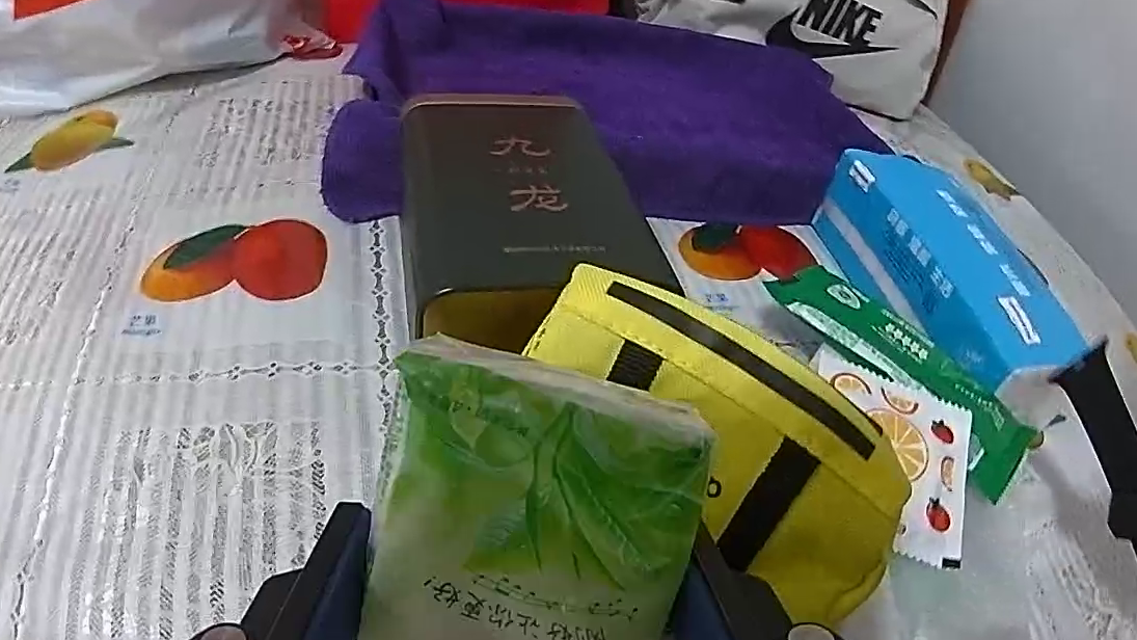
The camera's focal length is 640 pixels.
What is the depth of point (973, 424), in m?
0.189
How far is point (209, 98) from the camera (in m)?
0.351
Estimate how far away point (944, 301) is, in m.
0.235
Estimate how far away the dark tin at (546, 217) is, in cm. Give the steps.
Physical size ≈ 7.8 cm
Edge pixels: (400, 228), (640, 211)
Size in the image = √((640 - 400)² + (228 - 211)²) = 241 px
Depth = focal length × physical size / size in the image = 640 × 7.8 / 241 = 20.7 cm
